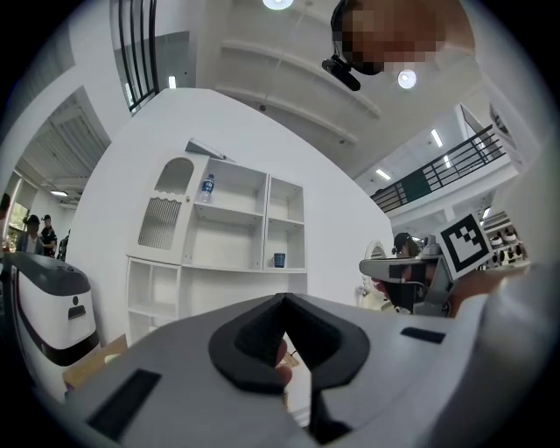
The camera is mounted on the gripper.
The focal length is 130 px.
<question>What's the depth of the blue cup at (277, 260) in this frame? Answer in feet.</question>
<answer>2.7 feet</answer>
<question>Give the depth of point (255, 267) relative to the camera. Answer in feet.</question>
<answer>2.5 feet</answer>
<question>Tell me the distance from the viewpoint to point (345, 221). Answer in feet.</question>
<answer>4.6 feet</answer>
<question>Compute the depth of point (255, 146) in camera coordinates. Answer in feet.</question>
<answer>4.0 feet</answer>
